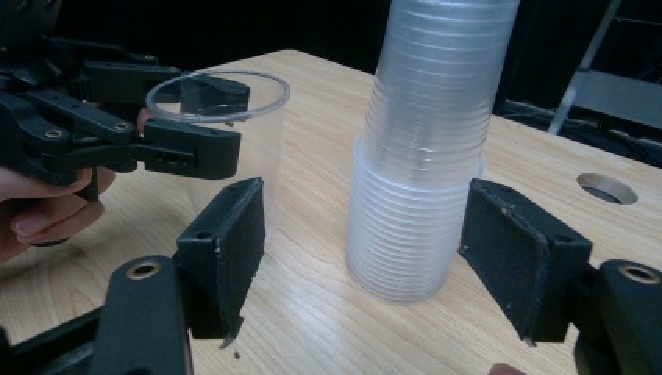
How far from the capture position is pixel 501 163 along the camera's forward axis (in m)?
0.36

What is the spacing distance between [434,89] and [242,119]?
8.9cm

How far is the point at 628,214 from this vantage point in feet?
0.98

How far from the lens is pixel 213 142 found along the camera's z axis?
147mm

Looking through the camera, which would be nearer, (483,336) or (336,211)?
(483,336)

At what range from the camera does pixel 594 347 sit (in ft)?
0.21

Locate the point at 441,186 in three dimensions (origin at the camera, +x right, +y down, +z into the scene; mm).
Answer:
(53, -1, 162)

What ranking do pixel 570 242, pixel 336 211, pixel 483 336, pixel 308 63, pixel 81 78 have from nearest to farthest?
pixel 570 242 → pixel 81 78 → pixel 483 336 → pixel 336 211 → pixel 308 63

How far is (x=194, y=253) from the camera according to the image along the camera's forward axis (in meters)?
0.07

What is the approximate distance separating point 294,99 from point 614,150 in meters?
1.82

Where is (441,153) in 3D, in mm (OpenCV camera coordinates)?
(51, -16, 155)

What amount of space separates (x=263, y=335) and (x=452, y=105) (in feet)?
0.52

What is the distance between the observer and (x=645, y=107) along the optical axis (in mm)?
1288

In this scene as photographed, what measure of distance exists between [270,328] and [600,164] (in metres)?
0.38

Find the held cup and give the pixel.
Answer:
(261, 155)

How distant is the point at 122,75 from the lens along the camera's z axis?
0.18 meters

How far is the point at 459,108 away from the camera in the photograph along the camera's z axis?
14.5 cm
